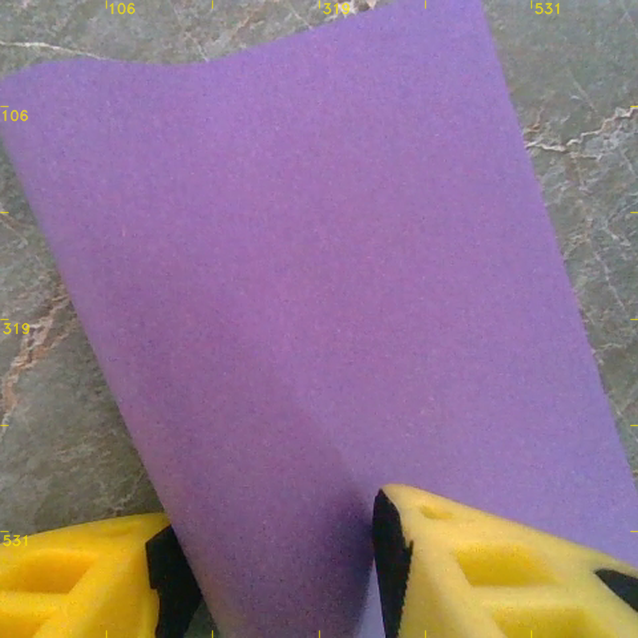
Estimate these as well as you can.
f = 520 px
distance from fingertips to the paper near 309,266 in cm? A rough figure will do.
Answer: 4
